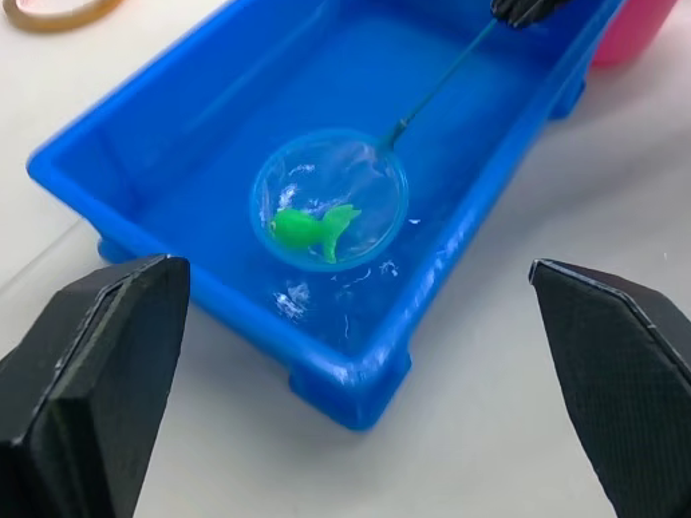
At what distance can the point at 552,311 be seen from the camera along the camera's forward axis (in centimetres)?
9.2

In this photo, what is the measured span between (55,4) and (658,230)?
46.3 centimetres

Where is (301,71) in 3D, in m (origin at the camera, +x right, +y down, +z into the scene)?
(-0.029, -0.124, 0.344)

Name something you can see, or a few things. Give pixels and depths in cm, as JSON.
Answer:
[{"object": "green fish", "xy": [314, 230], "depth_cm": 24.5}]

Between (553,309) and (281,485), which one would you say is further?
(281,485)

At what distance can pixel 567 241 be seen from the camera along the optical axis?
267 millimetres

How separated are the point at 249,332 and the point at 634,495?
145 mm

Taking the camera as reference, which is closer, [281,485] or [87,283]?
[87,283]

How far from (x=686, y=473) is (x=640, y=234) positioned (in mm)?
241

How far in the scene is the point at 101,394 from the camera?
0.199ft

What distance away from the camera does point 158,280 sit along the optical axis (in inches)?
3.20

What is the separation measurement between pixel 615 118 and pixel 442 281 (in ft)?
0.631

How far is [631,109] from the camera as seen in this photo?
12.49 inches

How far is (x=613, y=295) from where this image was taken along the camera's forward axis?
0.250 feet

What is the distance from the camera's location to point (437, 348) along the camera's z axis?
238mm

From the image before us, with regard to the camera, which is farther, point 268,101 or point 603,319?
point 268,101

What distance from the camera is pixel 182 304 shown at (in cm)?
9.8

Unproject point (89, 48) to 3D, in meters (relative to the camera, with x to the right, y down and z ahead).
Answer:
(-0.191, -0.157, 0.385)
